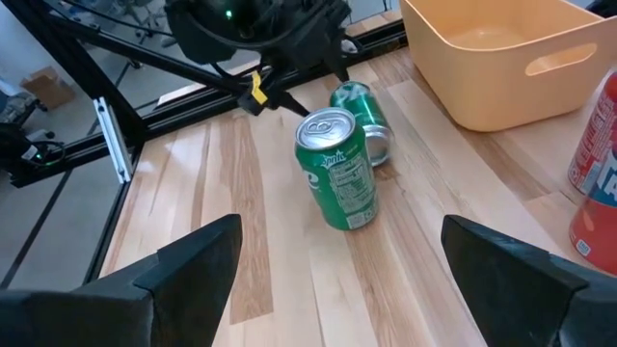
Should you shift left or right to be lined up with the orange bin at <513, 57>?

Right.

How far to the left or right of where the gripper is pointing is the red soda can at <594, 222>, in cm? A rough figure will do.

20 cm to the right.

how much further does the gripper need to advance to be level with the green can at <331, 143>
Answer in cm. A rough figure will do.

Approx. 16 cm.

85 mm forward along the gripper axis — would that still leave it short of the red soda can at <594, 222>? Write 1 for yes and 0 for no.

1

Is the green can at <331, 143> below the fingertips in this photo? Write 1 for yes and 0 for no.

0.

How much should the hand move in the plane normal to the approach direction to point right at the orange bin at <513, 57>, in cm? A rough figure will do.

17 cm to the right; 6 cm up.

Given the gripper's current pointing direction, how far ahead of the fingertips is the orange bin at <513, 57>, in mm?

Approx. 213 mm.

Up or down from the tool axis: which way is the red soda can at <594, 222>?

Down.

